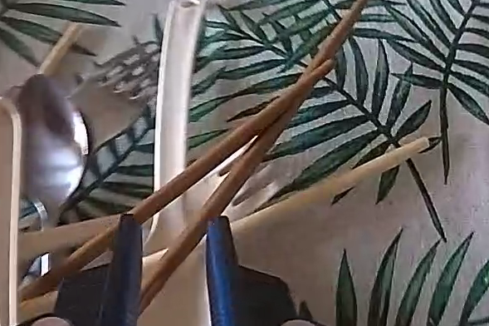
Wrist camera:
Question: Can the camera see the metal spoon right now?
Answer: Yep.

